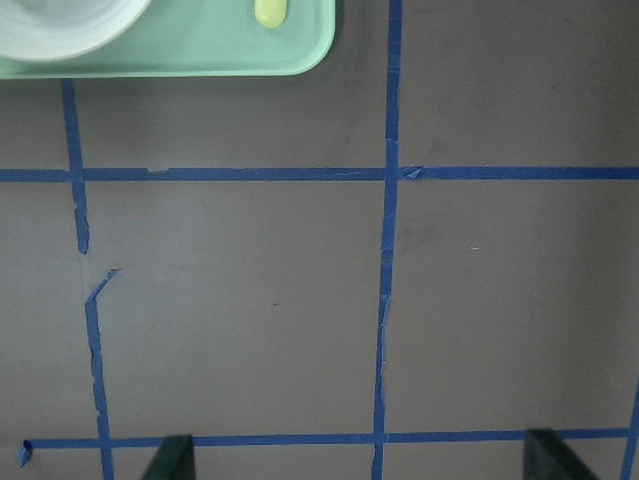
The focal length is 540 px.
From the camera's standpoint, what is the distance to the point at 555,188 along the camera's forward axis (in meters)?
0.434

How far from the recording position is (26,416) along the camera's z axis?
0.462m

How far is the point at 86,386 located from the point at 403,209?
30.6cm

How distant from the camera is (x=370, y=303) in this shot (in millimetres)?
451

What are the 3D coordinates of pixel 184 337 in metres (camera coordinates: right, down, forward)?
(-0.113, 0.082, 0.451)

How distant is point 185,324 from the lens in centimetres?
44.8

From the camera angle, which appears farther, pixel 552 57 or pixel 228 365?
pixel 228 365

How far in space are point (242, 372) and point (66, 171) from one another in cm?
21.5

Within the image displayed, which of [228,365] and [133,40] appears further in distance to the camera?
[228,365]

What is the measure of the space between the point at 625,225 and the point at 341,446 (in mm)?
307

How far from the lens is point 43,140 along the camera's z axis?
40.7 cm

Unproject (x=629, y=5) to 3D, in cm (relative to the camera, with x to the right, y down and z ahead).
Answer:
(22.9, -17.3, 40.2)

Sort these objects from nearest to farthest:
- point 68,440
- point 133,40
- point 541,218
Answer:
point 133,40, point 541,218, point 68,440

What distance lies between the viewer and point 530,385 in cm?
47.7

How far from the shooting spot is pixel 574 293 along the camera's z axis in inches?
18.01

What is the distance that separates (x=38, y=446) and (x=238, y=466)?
176 mm

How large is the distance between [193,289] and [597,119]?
346mm

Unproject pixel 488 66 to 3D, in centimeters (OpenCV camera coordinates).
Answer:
(12.7, -13.0, 40.9)

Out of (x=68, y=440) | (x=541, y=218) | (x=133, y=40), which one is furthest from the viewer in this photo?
(x=68, y=440)

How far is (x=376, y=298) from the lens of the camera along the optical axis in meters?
0.451

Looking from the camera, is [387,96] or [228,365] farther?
[228,365]

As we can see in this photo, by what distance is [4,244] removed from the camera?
0.424 metres

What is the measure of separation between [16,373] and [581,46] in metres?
0.523
